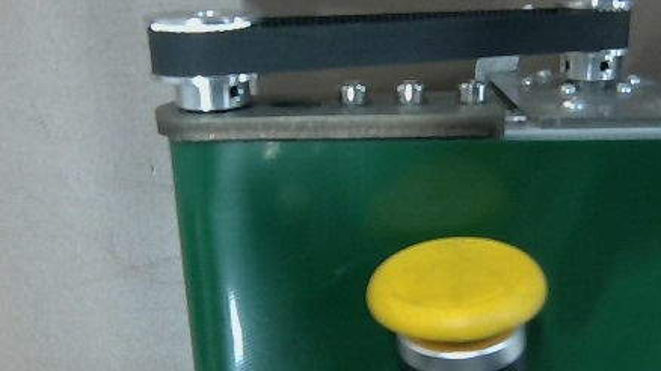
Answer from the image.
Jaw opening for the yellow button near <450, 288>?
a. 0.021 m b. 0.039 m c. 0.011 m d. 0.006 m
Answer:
b.
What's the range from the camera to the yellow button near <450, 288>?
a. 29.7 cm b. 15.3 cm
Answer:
b.
